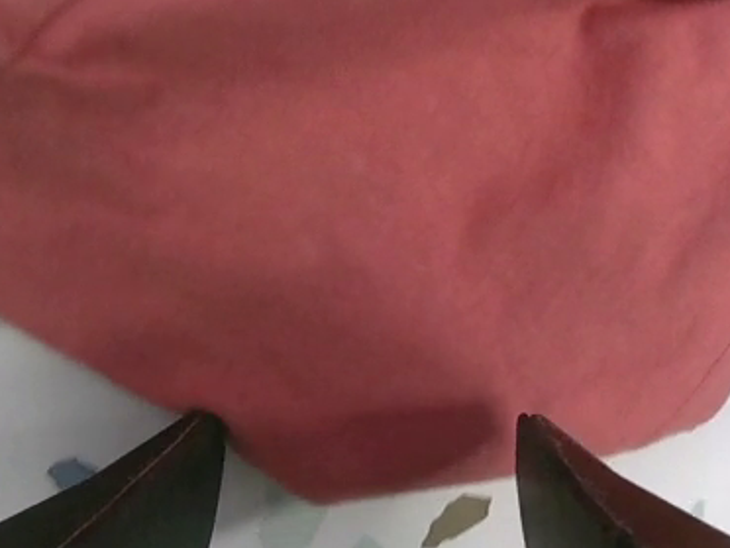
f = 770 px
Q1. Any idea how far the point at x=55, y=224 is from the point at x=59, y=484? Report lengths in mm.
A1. 51 mm

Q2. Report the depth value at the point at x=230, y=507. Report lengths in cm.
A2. 15.9 cm

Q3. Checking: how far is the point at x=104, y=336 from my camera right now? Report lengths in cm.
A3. 13.9 cm

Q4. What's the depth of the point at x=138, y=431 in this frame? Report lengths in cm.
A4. 14.8 cm

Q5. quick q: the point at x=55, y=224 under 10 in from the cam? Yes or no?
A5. yes

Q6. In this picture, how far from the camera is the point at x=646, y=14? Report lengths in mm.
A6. 146 mm

